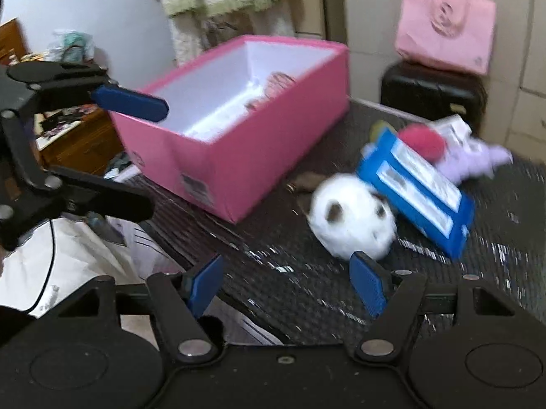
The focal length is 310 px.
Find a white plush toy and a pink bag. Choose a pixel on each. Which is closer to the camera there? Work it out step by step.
White plush toy: at (350, 219), depth ≈ 24.1 cm
Pink bag: at (445, 28), depth ≈ 79.4 cm
Depths: 24.1 < 79.4
Closer to the camera: white plush toy
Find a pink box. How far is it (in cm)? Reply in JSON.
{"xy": [217, 153], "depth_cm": 27.2}
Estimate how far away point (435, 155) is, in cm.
31.5
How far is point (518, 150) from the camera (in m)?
0.995
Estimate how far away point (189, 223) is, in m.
0.341
